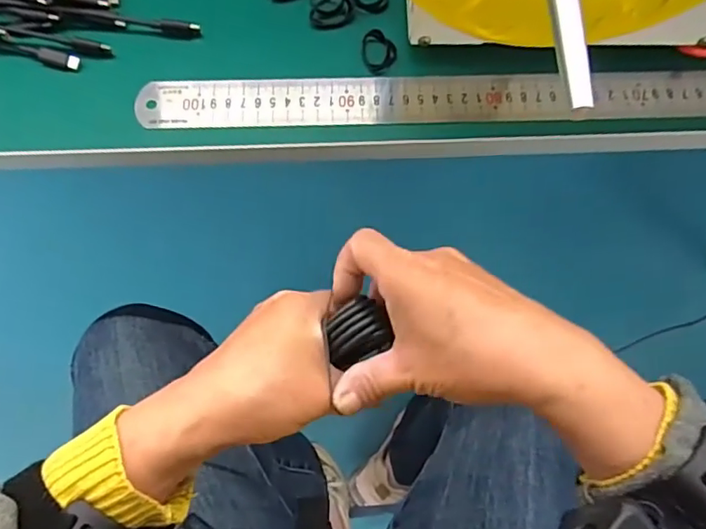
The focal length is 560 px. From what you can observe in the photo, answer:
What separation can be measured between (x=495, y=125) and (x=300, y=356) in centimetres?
21.4

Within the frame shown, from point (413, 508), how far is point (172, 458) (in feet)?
1.029

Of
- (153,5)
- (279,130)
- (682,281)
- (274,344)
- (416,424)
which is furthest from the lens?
(682,281)

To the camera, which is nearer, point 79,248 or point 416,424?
point 416,424

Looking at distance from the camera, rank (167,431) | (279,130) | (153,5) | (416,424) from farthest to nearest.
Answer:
(416,424) → (153,5) → (279,130) → (167,431)

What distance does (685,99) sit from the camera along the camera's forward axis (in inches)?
15.27

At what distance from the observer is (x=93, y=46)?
1.259 feet

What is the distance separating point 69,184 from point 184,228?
32.6 cm

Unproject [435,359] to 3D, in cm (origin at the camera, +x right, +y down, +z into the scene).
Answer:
(3.6, 4.2, 24.7)

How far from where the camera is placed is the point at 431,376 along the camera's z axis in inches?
9.83

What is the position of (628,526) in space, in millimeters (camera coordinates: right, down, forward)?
(103, 98, 208)

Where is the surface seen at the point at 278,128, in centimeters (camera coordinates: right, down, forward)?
(-5.0, -9.1, 37.4)

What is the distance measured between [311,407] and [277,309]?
0.171 feet

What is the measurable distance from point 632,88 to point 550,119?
2.43 inches

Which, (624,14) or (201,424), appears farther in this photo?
(624,14)

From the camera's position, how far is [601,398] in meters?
0.225

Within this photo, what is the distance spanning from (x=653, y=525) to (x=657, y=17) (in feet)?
0.804

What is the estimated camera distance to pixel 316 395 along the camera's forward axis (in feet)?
0.882

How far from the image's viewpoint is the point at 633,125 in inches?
15.24

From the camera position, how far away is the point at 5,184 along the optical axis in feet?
4.846

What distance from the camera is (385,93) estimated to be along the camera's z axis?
0.382 m

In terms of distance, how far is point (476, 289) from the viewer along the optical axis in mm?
249

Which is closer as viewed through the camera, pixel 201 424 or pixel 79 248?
pixel 201 424
